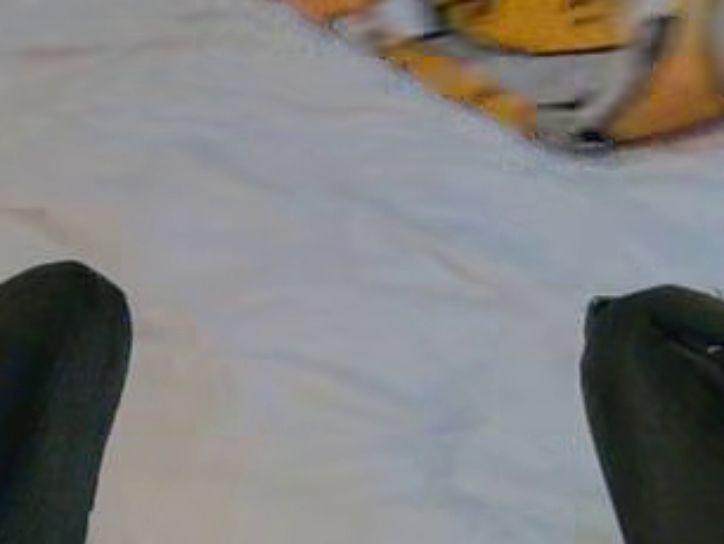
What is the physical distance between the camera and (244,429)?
37.9cm

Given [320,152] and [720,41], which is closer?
[720,41]

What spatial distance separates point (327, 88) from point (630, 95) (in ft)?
0.57

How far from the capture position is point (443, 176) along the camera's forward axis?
0.48 metres

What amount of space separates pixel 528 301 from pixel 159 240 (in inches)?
7.47

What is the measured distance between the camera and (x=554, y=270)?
0.42m

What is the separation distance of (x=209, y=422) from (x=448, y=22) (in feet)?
0.98

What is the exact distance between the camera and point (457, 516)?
13.25 inches

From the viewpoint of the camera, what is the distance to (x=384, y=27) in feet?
1.94

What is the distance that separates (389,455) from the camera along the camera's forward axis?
1.181 ft

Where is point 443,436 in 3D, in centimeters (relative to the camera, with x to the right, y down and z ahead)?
(3.0, 6.1, 36.3)

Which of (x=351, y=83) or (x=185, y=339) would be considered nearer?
(x=185, y=339)

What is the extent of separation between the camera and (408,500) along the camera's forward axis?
1.130ft

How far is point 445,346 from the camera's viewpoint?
1.297ft

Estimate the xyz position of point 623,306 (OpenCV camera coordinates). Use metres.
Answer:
(0.026, 0.003, 0.099)

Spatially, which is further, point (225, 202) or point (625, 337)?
point (225, 202)

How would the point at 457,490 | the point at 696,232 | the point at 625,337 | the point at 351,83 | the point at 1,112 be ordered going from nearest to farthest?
the point at 625,337 < the point at 457,490 < the point at 696,232 < the point at 351,83 < the point at 1,112

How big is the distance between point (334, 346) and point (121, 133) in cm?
24.2

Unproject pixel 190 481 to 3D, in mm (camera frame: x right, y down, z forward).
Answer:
(-65, 79, 365)

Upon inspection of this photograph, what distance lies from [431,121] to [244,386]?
0.19 m

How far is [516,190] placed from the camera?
461 mm

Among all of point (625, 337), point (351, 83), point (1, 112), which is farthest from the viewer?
point (1, 112)

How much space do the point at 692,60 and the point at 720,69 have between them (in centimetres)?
1.3
